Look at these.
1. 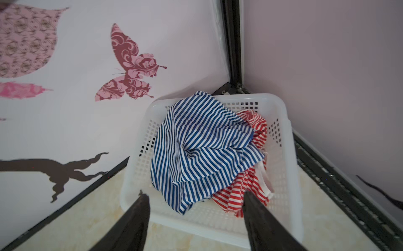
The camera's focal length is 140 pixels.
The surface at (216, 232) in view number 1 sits 24 cm from the camera.
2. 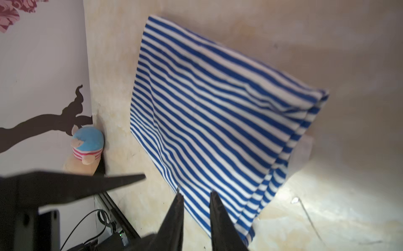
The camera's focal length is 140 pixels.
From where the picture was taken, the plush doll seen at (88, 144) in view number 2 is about 37 cm away.
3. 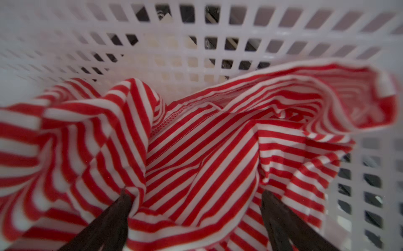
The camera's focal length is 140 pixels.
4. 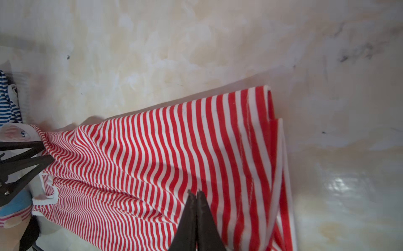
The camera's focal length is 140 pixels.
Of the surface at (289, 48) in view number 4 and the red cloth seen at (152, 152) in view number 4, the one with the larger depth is the red cloth seen at (152, 152) in view number 4.
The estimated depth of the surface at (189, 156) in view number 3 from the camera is 13 cm.
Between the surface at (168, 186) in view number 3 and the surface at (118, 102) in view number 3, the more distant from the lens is the surface at (168, 186) in view number 3.
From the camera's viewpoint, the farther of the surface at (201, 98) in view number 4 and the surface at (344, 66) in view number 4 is the surface at (201, 98) in view number 4.
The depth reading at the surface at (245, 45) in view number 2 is 13 cm.
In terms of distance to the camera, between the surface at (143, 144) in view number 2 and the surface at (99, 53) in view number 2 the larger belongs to the surface at (99, 53) in view number 2.
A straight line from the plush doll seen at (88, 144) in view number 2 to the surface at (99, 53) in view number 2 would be 23 cm long.
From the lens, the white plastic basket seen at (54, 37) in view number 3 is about 9 cm away.
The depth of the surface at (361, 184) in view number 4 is 8 cm.
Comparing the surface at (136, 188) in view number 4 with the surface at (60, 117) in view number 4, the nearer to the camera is the surface at (136, 188) in view number 4.
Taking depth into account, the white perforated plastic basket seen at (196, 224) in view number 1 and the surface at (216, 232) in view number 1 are 4 cm apart.
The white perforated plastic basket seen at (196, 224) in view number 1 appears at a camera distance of 25 cm.
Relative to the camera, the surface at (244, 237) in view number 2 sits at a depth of 14 cm.
